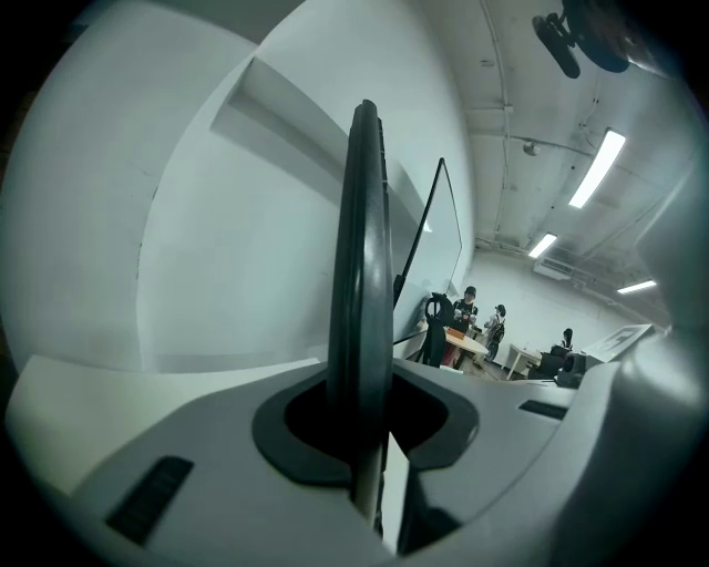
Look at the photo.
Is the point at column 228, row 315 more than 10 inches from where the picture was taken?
yes
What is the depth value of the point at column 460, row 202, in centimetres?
161.9 centimetres
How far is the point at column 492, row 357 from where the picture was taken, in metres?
3.235 metres
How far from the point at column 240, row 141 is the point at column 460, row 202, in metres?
2.035 metres
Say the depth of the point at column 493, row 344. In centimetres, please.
310.6 centimetres
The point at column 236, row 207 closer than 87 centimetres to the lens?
yes
